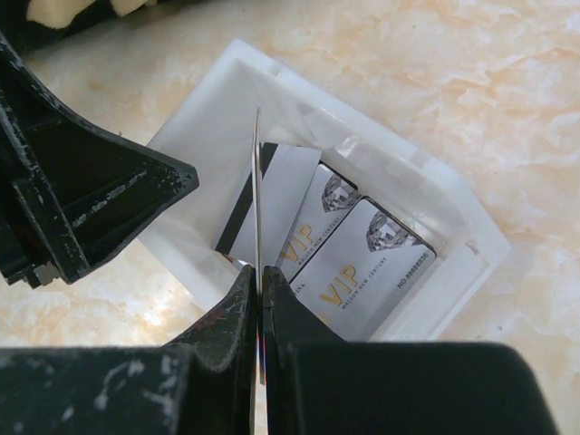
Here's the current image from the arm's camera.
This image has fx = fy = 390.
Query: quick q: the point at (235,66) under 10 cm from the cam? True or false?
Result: false
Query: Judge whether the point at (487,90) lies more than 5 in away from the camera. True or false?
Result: true
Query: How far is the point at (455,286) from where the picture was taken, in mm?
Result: around 202 mm
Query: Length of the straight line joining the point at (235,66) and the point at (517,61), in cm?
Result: around 18.1 cm
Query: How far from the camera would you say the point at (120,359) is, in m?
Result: around 0.033 m
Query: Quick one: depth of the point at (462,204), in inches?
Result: around 7.5 in
